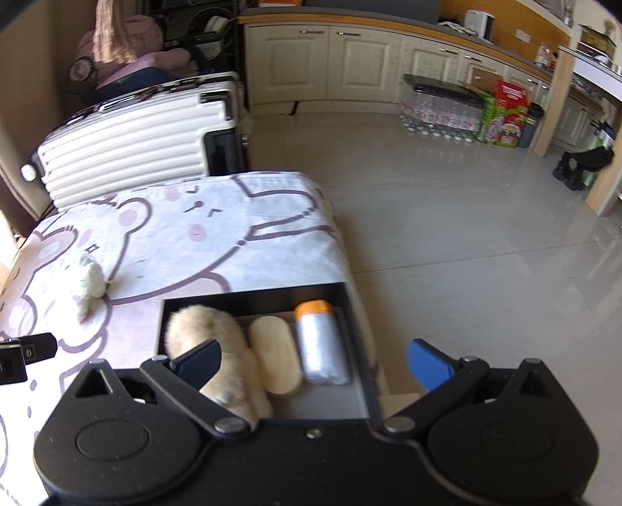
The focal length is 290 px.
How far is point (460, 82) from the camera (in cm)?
117.3
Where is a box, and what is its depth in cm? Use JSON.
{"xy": [253, 301], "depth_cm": 30.4}
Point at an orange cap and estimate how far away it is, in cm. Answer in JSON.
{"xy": [313, 307], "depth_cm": 31.3}
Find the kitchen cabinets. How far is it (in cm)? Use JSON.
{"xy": [350, 65], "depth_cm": 110.2}
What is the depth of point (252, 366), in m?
0.262
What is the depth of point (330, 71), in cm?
111.5
